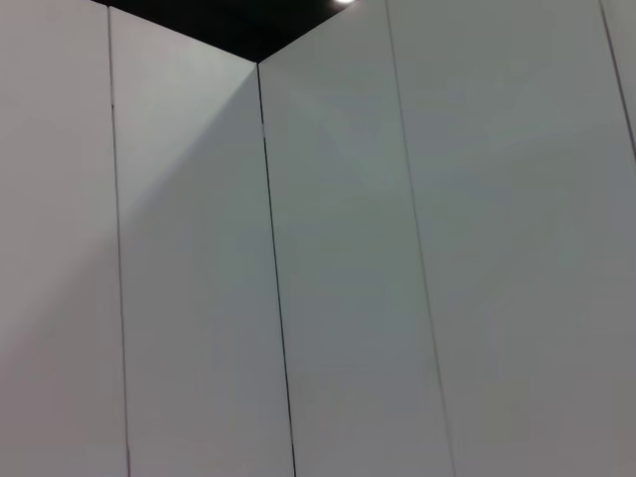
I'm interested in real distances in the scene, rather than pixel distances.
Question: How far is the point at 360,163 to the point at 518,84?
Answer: About 349 millimeters.

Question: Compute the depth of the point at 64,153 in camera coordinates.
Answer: About 1066 millimeters.

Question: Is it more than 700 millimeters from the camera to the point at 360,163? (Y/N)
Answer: Y.

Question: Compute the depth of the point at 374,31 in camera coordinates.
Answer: About 1231 millimeters.

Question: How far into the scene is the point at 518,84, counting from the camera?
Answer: About 1002 millimeters.

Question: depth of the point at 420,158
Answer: About 1131 millimeters.

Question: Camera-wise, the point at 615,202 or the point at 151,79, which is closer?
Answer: The point at 615,202.

